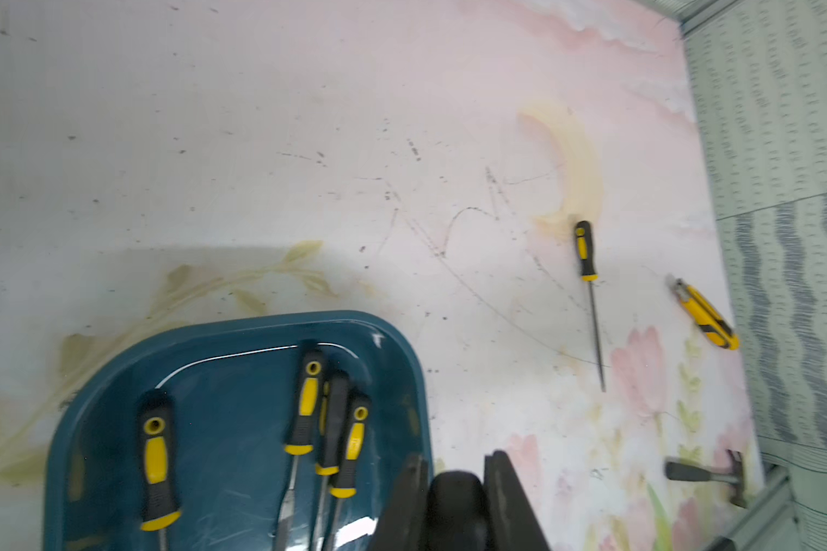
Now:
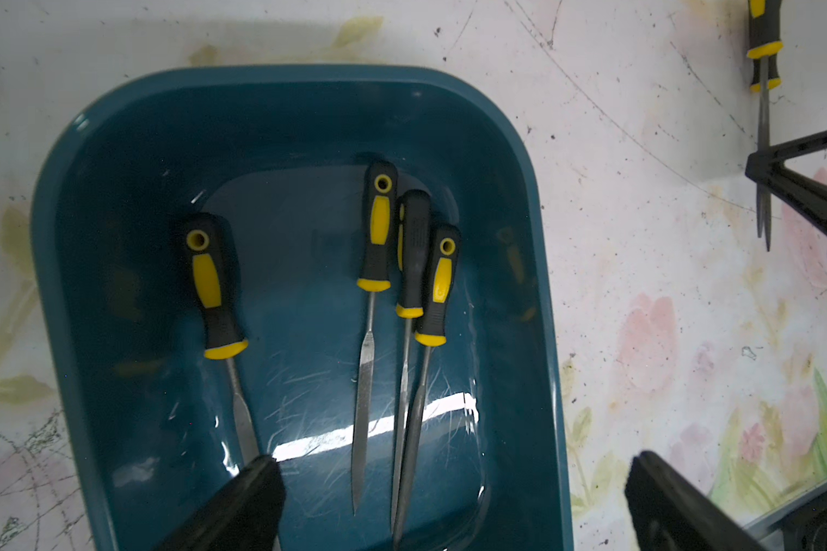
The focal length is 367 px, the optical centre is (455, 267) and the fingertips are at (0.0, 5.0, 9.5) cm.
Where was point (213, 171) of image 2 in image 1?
[177, 360]
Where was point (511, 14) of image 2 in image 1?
[415, 235]
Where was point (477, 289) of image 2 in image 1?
[383, 443]
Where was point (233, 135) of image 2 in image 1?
[202, 343]
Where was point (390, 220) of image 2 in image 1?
[316, 395]
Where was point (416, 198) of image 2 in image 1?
[338, 378]
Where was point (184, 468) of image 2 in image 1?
out of view
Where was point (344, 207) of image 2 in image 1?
[280, 383]
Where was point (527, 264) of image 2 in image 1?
[419, 423]
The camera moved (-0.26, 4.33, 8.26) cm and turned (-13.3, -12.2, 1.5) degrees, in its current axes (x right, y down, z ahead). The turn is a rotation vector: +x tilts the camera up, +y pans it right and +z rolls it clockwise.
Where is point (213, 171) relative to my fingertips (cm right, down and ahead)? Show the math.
Match in image 1: (177, 360)
Lens distortion: small, but non-square pixels can throw off triangulation
Estimated depth ≈ 16.6 cm
Right of the camera ≈ -11.0 cm
Down from the camera ≈ -4.1 cm
Offset = (right, down, depth) - fingertips = (-11.0, -4.1, 16.6) - (0.0, 5.0, 9.5) = (-11.0, -9.1, 7.1) cm
Between the fingers? no
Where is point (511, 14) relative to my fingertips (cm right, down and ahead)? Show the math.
Match in image 1: (415, 235)
Lens distortion: small, but non-square pixels can throw off triangulation
Estimated depth ≈ 21.7 cm
Right of the camera ≈ 3.3 cm
Down from the camera ≈ -14.0 cm
Offset = (right, down, depth) - fingertips = (3.3, -14.0, 21.7) - (0.0, 5.0, 9.5) = (3.3, -19.0, 12.2) cm
Between the fingers? no
